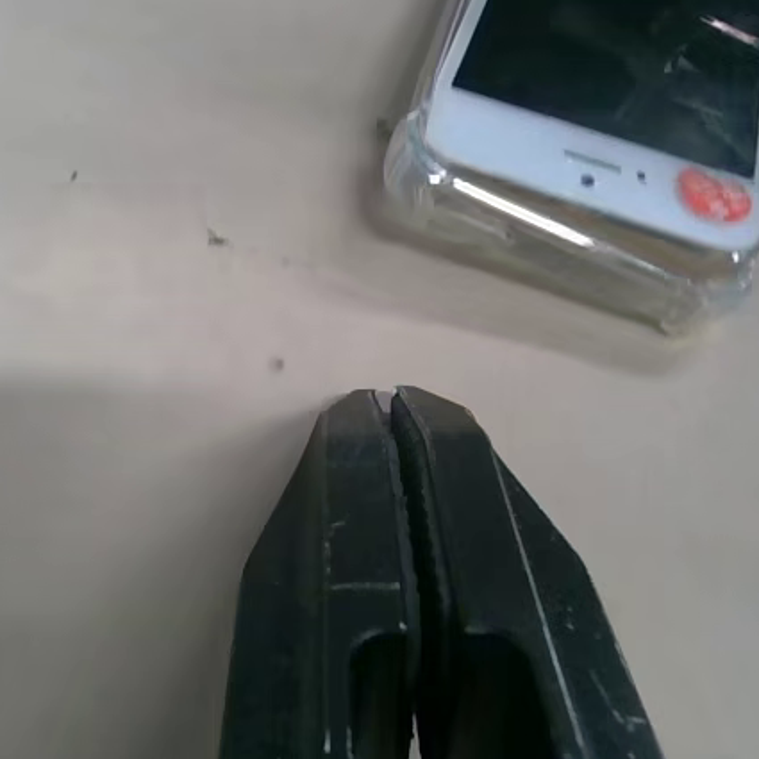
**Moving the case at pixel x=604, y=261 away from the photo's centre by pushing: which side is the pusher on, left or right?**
left

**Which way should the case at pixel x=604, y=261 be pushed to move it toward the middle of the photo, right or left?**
left

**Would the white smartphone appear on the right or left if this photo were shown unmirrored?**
right

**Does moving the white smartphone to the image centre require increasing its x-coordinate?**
no

